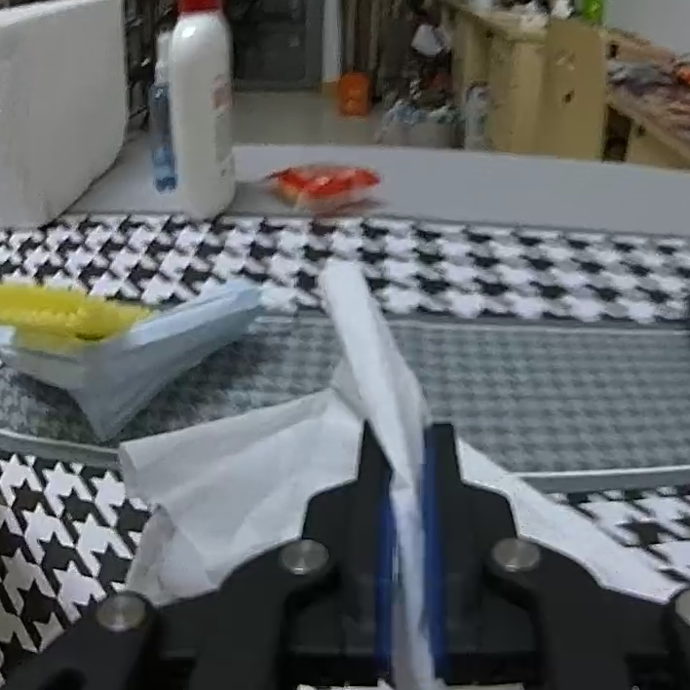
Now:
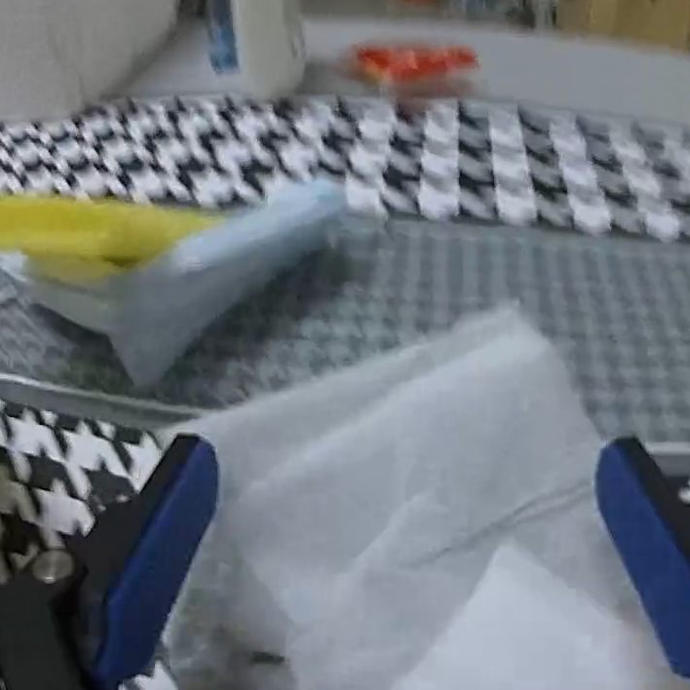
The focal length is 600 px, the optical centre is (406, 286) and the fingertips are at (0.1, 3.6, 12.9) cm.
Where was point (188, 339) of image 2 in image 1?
[140, 403]
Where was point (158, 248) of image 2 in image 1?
[117, 328]
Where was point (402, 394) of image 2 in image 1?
[289, 427]
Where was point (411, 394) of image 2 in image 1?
[297, 427]
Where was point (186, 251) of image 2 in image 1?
[138, 333]
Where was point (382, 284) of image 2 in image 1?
[290, 363]
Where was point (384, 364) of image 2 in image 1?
[278, 409]
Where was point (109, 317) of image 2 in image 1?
[80, 379]
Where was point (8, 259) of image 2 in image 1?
out of view
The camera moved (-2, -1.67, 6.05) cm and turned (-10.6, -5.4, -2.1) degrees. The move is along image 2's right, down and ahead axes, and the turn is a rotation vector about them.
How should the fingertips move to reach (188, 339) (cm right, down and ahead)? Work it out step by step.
Match in image 1: (140, 403)
Lens distortion: too large to triangulate
Depth by eye ≈ 18.9 cm
Right of the camera ≈ -7.2 cm
Down from the camera ≈ 1.8 cm
Offset = (right, down, depth) - fingertips = (-7.2, 1.8, 18.9) - (0.1, 3.6, 12.9) = (-7.3, -1.8, 6.0) cm
If I closed now, would that point be between the fingertips? no
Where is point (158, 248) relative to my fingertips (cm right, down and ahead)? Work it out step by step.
Match in image 1: (117, 328)
Lens distortion: too large to triangulate
Depth by eye ≈ 16.1 cm
Right of the camera ≈ -7.1 cm
Down from the camera ≈ -1.1 cm
Offset = (right, down, depth) - fingertips = (-7.1, -1.1, 16.1) - (0.1, 3.6, 12.9) = (-7.2, -4.7, 3.2) cm
If I closed now, would that point be between the fingertips? no
